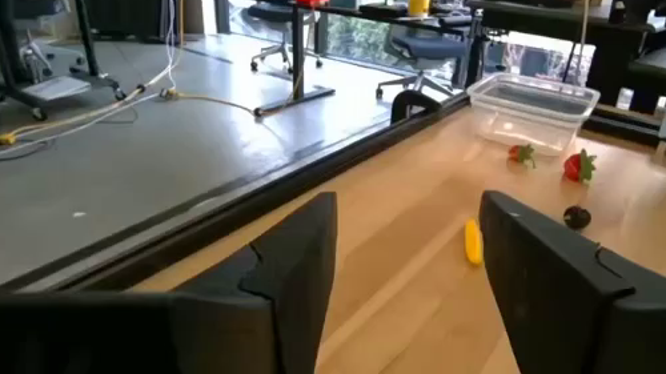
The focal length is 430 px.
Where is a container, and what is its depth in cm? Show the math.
Location: (532, 109)
Edges: (472, 102), (580, 124)
Span in the image = sqrt((580 - 472)^2 + (124 - 102)^2) = 110 px
Real span ≈ 14.5 cm
Distance from the camera = focal length * real span / span in the image = 430 * 14.5 / 110 = 56.7 cm
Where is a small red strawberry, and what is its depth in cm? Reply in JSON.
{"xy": [520, 152], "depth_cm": 58.4}
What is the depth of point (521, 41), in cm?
117.6
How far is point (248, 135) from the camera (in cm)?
265.6
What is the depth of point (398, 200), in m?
0.468
